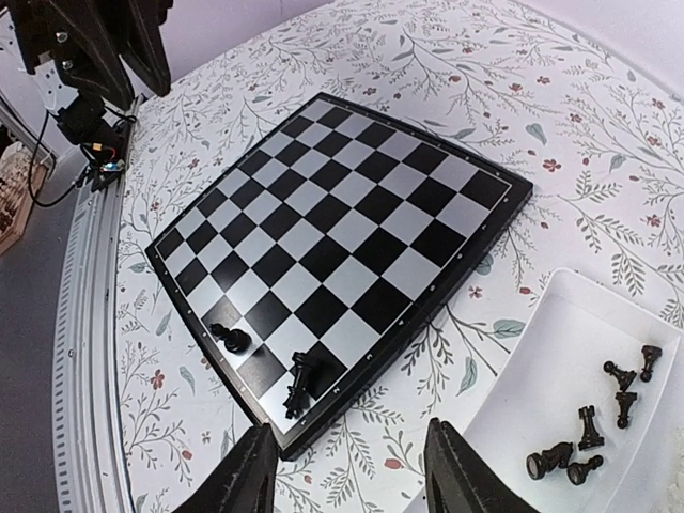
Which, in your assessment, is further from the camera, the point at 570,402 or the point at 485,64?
the point at 485,64

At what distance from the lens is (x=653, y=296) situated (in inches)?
8.01

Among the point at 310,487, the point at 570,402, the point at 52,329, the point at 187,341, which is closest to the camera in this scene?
the point at 570,402

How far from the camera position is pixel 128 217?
17.35 inches

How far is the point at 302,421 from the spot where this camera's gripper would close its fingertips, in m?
0.149

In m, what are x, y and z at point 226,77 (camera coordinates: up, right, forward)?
(0.313, -0.208, 0.572)

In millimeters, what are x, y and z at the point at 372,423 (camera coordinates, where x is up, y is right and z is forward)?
(-115, 19, 228)

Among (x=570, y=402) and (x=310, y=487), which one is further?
(x=310, y=487)

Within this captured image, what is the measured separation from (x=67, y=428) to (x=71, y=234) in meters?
0.323

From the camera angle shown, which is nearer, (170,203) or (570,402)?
(570,402)

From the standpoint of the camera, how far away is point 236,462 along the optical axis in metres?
0.071

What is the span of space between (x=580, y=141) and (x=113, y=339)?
20.63 inches

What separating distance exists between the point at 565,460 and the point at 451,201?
20.7 cm

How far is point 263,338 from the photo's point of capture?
26.8 centimetres

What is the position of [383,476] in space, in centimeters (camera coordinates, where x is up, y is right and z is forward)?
(-14.5, 2.6, 20.7)

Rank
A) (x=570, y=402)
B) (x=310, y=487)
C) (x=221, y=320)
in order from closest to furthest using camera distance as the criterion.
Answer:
(x=570, y=402) → (x=310, y=487) → (x=221, y=320)

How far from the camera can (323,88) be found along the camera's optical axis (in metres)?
0.451

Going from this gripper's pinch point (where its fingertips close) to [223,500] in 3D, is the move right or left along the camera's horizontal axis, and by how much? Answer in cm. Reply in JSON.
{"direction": "left", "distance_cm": 2.5}

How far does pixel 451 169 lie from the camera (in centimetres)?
29.8

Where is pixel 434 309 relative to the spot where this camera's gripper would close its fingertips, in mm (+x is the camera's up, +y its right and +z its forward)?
(14, 61, 151)

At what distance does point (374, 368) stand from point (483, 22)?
509 mm

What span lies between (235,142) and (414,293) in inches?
12.59

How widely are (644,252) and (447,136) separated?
0.706ft

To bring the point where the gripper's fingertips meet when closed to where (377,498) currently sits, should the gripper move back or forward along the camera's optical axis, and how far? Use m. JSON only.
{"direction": "forward", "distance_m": 0.107}

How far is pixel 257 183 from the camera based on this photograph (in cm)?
36.2

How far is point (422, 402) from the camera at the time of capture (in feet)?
0.743

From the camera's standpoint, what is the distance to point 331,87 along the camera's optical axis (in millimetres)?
447
